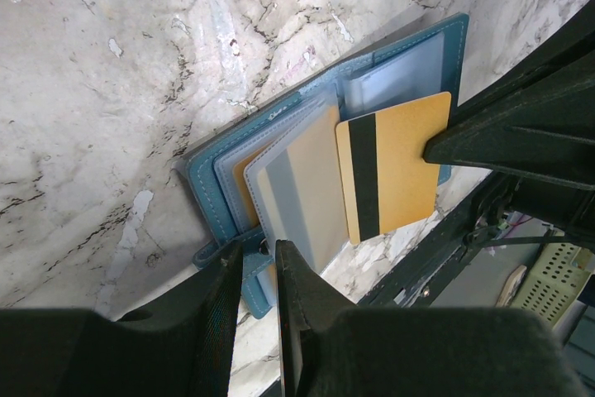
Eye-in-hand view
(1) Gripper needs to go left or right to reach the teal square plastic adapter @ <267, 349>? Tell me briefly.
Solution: I can't tell, because I don't see any teal square plastic adapter.
